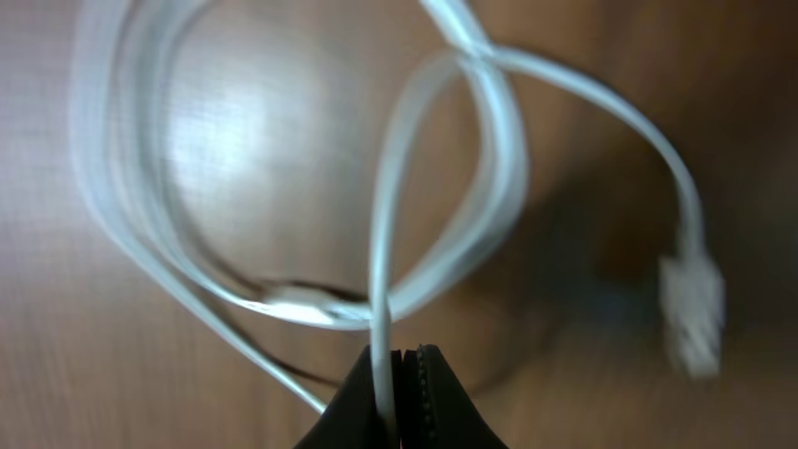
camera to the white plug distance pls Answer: About 12.2 cm.
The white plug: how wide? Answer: About 1.9 cm.
